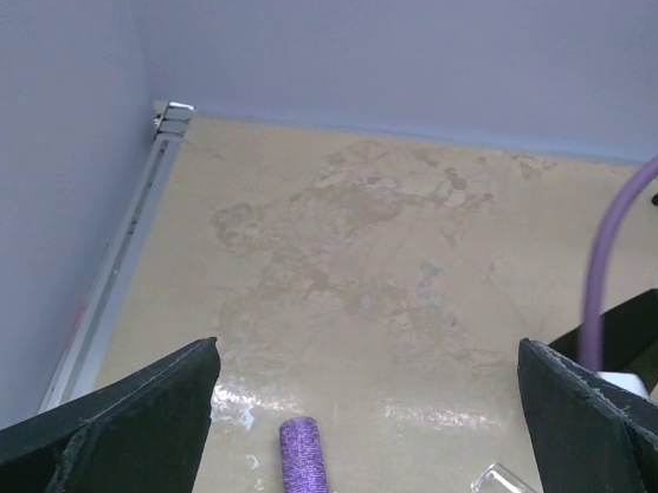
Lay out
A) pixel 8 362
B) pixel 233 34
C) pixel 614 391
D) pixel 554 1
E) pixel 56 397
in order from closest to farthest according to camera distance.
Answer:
pixel 614 391, pixel 8 362, pixel 56 397, pixel 554 1, pixel 233 34

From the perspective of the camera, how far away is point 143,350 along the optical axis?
558 mm

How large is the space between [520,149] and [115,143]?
0.59m

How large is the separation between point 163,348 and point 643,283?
0.61m

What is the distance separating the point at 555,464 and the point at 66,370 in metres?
0.56

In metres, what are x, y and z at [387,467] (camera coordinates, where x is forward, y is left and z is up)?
(0.488, -0.058, -0.217)

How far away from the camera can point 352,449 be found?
1.634 feet

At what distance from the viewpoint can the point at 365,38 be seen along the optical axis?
71.2 cm

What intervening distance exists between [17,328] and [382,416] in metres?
0.36

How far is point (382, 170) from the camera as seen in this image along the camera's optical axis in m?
0.75

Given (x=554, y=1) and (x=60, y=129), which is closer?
(x=60, y=129)

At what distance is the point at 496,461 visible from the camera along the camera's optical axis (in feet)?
1.61

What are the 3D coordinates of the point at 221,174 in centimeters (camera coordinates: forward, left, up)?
(72.4, 14.4, 9.9)

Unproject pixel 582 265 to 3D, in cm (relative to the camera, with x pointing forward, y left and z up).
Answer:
(65.3, -34.5, -2.5)

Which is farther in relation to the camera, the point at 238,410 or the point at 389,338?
the point at 389,338

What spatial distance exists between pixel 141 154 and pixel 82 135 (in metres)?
0.17

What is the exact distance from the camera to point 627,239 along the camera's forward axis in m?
0.69

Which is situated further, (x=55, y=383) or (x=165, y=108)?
(x=165, y=108)

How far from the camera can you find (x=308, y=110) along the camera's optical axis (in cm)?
80.6

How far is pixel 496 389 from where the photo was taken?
54.1 centimetres

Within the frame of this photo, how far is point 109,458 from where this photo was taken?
0.09 meters

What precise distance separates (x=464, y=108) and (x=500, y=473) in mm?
532

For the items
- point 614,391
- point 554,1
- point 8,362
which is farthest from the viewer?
point 554,1
